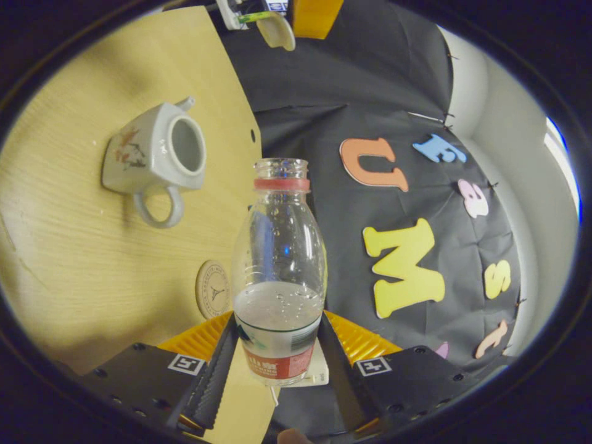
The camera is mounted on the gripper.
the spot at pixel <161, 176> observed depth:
82 mm
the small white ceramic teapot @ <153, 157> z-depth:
74 mm
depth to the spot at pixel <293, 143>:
896 mm
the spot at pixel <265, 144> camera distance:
898 mm
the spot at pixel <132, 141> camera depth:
73 mm
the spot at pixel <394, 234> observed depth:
690 mm
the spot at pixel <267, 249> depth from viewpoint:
100 mm
